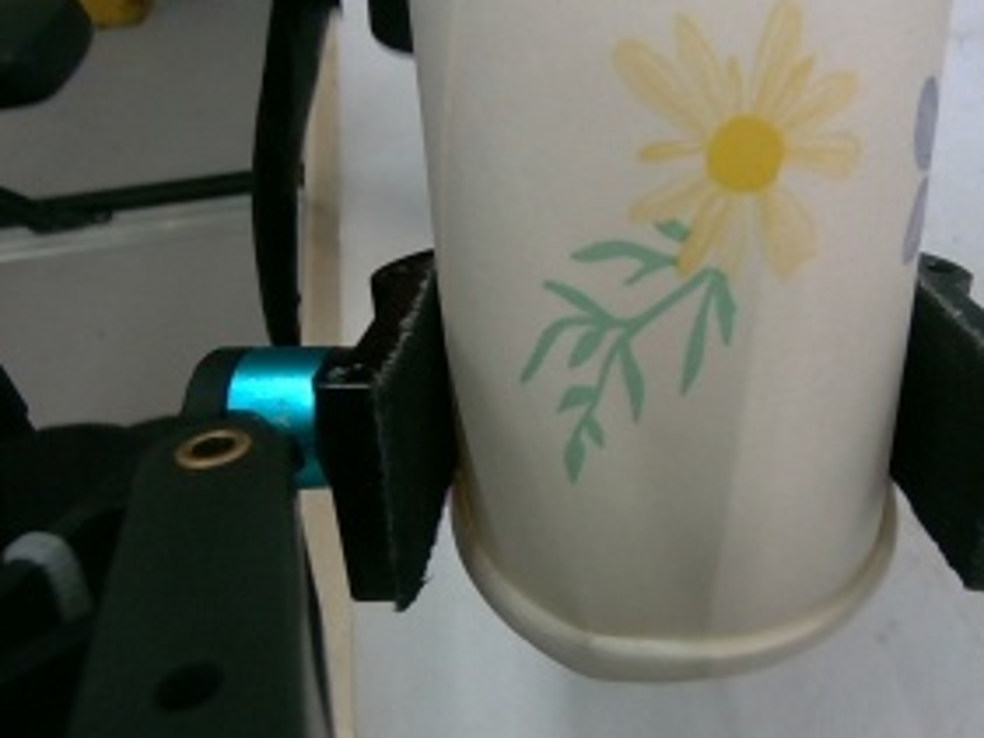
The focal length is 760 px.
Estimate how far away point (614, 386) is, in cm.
7.8
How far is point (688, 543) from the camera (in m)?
0.082
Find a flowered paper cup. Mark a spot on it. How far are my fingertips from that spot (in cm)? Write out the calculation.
Where the fingertips would meet: pixel (662, 389), depth ≈ 11.2 cm
Flowered paper cup: pixel (674, 278), depth ≈ 7.3 cm
Forward = object depth - fingertip depth = 7.3 - 11.2 = -3.9 cm
Right of the fingertips ≈ -0.2 cm
Down from the fingertips ≈ -1.3 cm
Total distance = √(forward² + right² + down²) = √((-3.9)² + (-0.2)² + (-1.3)²) = 4.1 cm
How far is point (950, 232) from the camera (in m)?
0.275
